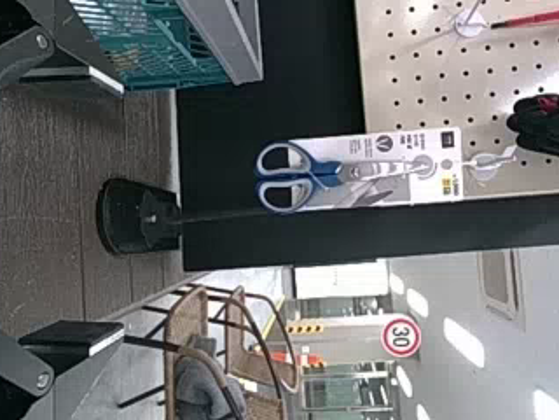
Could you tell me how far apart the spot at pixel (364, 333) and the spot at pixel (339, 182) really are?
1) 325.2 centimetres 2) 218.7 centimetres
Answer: 1) 325.2 centimetres
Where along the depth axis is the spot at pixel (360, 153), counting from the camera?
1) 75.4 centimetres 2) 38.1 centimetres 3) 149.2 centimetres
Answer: 2) 38.1 centimetres
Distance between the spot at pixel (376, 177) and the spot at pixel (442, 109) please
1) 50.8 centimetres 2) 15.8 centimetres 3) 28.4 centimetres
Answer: 2) 15.8 centimetres
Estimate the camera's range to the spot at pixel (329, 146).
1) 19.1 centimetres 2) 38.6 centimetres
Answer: 2) 38.6 centimetres
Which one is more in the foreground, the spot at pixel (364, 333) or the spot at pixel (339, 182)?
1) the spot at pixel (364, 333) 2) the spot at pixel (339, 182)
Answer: 2) the spot at pixel (339, 182)
